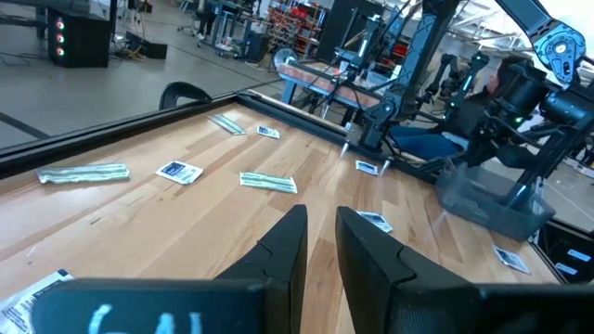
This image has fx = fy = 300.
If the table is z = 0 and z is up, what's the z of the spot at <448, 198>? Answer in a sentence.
Measured up from the table, the spot at <448, 198> is at 24 millimeters.
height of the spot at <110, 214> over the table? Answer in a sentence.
Measured up from the table, the spot at <110, 214> is at 0 millimeters.
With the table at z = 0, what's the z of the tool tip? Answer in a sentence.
The fingertips are 175 millimeters off the table.
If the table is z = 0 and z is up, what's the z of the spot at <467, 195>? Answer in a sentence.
Relative to the table, the height of the spot at <467, 195> is 47 millimeters.
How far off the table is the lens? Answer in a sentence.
The camera is 234 millimeters above the table.
